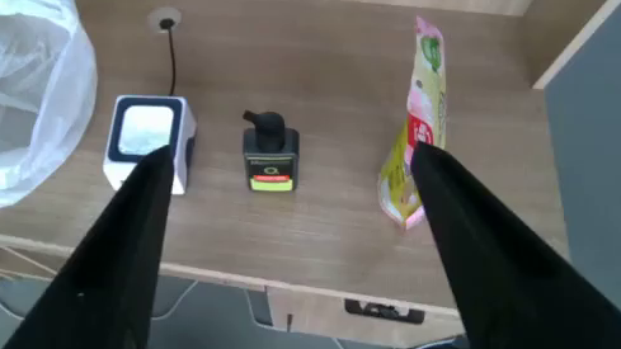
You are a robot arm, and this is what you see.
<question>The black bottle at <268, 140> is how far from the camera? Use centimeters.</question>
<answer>about 45.1 cm</answer>
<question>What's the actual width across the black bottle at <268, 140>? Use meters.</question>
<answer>about 0.061 m</answer>
